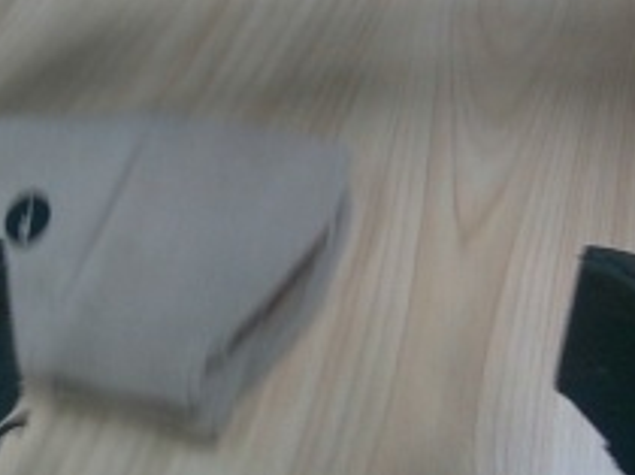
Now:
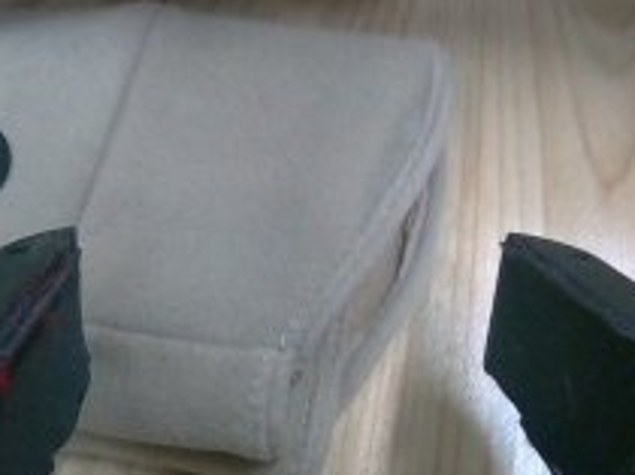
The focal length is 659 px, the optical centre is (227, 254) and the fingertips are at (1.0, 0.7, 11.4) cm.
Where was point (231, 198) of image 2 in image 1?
[192, 238]
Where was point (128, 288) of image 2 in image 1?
[113, 301]
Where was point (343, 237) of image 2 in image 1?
[257, 271]
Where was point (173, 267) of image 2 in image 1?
[145, 289]
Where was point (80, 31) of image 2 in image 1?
[106, 126]
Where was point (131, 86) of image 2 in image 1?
[133, 166]
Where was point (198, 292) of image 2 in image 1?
[158, 305]
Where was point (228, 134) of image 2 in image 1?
[196, 196]
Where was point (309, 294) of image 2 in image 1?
[229, 308]
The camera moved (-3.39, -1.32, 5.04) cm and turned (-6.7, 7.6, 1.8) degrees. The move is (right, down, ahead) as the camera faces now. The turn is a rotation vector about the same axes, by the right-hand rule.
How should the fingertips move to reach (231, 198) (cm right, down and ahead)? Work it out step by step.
Same point in image 1: (192, 238)
Lens distortion: small
With the camera's turn undone = (192, 238) rotated by (6.7, -7.6, -1.8) degrees = (101, 162)
Parallax in x = 101 − 231 = -130 px
Pixels from centre = 101 − 227 = -126 px
Depth = (focal length × move right − pixels from centre × move ahead) ÷ parallax = (659 × (-3.39) − (-126) × 5.04) ÷ (-130) = (-2234.01 − (-635.04)) ÷ (-130) = -1598.97 ÷ (-130) = 12.3 cm
Right of the camera = (x − centre x) × depth ÷ focal length = (231 − 227) × 12.3 ÷ 659 = 0.1 cm
Down from the camera = (y − centre y) × depth ÷ focal length = (198 − 254) × 12.3 ÷ 659 = -1.0 cm
From the fingertips = (right, down, depth) − fingertips = (0.1, -1.0, 12.3) − (1.0, 0.7, 11.4) = (-0.9, -1.7, 0.9) cm
Would closing now pinch that exact spot? maybe
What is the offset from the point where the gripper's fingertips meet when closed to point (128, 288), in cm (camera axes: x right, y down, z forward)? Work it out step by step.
Same point in image 1: (113, 301)
Lens distortion: small
With the camera's turn undone = (113, 301) rotated by (6.7, -7.6, -1.8) degrees = (21, 229)
Parallax in x = 21 − 128 = -107 px
Pixels from centre = 21 − 227 = -206 px
Depth = (focal length × move right − pixels from centre × move ahead) ÷ parallax = (659 × (-3.39) − (-206) × 5.04) ÷ (-107) = (-2234.01 − (-1038.24)) ÷ (-107) = -1195.77 ÷ (-107) = 11.2 cm
Right of the camera = (x − centre x) × depth ÷ focal length = (128 − 227) × 11.2 ÷ 659 = -1.7 cm
Down from the camera = (y − centre y) × depth ÷ focal length = (288 − 254) × 11.2 ÷ 659 = 0.6 cm
From the fingertips = (right, down, depth) − fingertips = (-1.7, 0.6, 11.2) − (1.0, 0.7, 11.4) = (-2.7, -0.1, -0.2) cm
Would closing now pinch that exact spot? maybe
